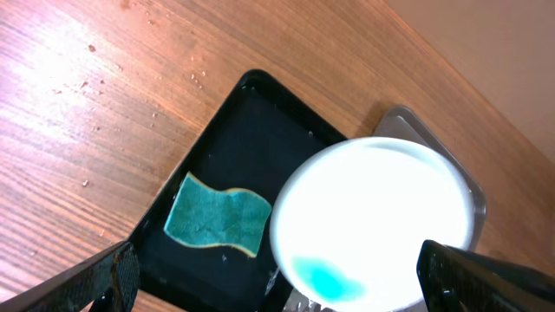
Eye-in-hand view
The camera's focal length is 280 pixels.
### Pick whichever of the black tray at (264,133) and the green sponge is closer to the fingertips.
The green sponge is nearest.

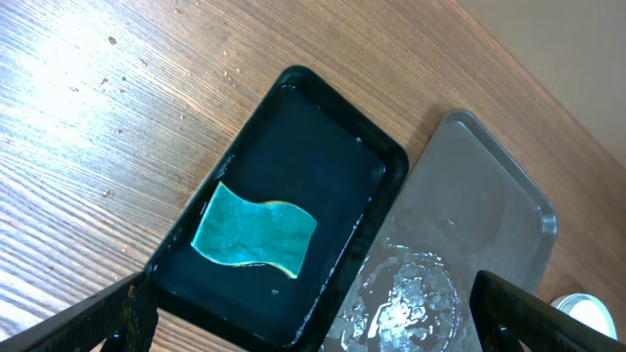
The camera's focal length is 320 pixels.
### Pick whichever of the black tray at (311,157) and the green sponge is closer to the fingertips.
The green sponge is nearest.

